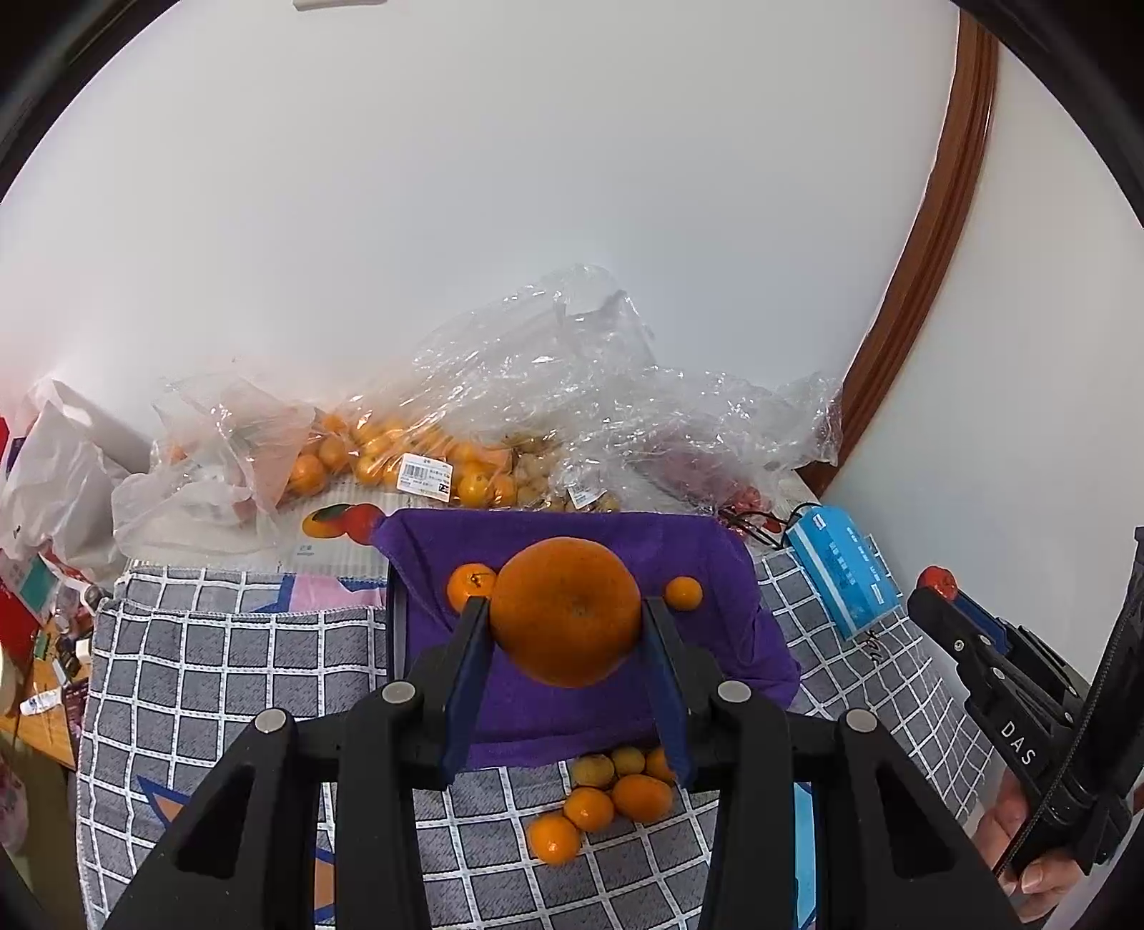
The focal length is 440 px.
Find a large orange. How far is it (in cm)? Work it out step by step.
Position in the image: (565, 599)
Opposite edges: (513, 556), (619, 663)
Size in the image = √((619 - 513)² + (663 - 556)²) = 151 px
Physical size ≈ 3.9 cm
Depth = focal length · physical size / size in the image = 440 · 3.9 / 151 = 11.4 cm
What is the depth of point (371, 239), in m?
0.33
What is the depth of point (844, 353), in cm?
56.7
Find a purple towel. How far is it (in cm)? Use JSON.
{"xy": [526, 725], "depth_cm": 28.3}
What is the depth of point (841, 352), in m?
0.56
